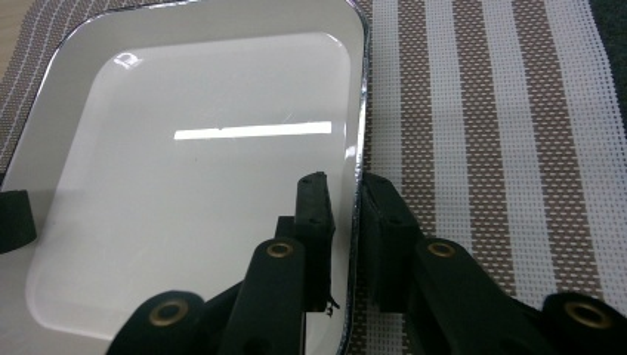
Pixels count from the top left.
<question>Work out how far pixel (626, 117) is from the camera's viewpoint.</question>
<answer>106 millimeters</answer>
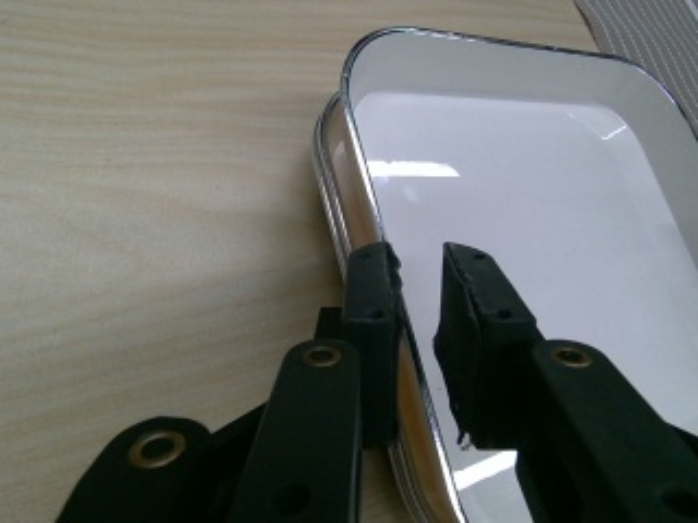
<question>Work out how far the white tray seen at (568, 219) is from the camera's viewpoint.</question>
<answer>182 millimeters</answer>
